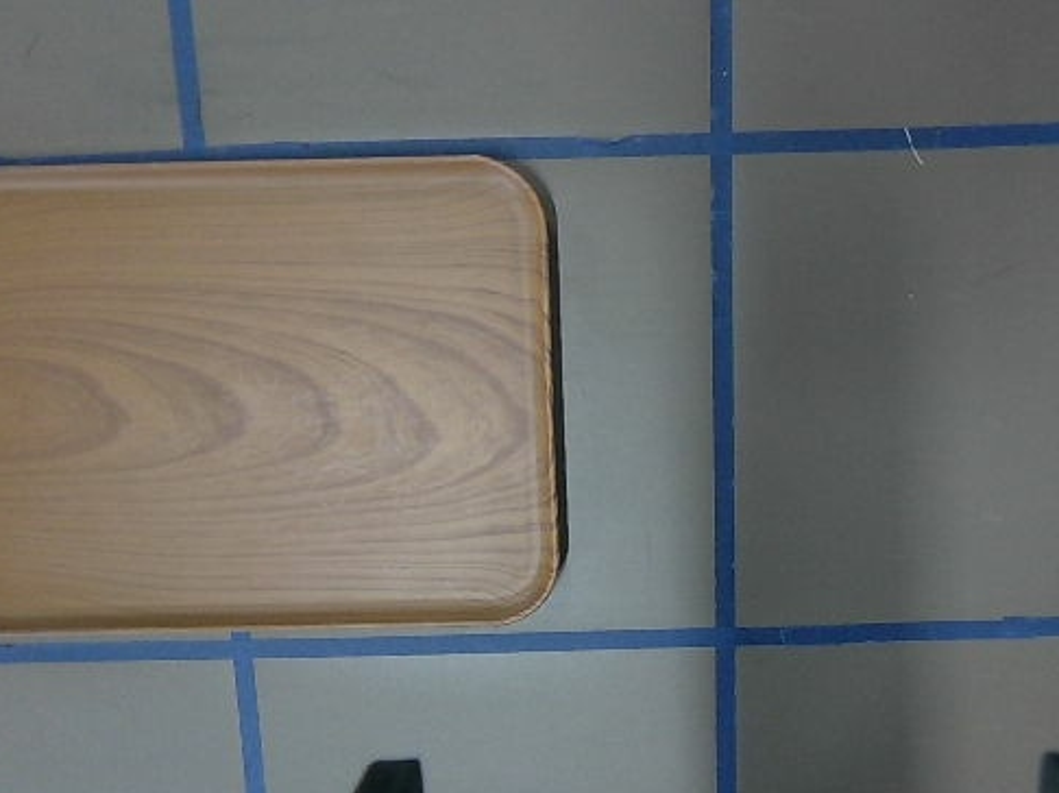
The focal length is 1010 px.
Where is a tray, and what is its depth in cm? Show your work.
Location: (251, 388)
Edge pixels: (244, 164), (254, 624)
Apparent span = sqrt((254 - 244)^2 + (624 - 164)^2) = 460 px
Physical span: about 22.2 cm
Depth = focal length * physical span / apparent span = 1010 * 22.2 / 460 = 48.7 cm
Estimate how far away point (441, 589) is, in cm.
49.7
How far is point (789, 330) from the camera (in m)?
0.479
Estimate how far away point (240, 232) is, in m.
0.468
